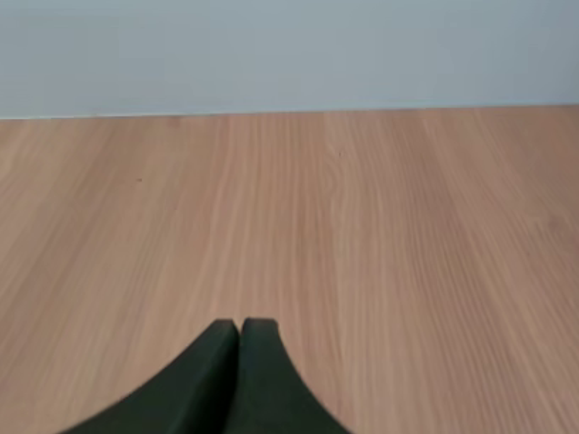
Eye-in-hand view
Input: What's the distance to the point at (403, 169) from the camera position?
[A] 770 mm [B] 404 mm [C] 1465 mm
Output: [B] 404 mm
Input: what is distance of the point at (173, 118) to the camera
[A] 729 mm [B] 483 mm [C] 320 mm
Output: [B] 483 mm
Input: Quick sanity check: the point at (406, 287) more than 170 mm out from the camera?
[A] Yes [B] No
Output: [A] Yes
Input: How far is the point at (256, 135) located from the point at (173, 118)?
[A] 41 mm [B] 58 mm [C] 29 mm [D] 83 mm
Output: [D] 83 mm
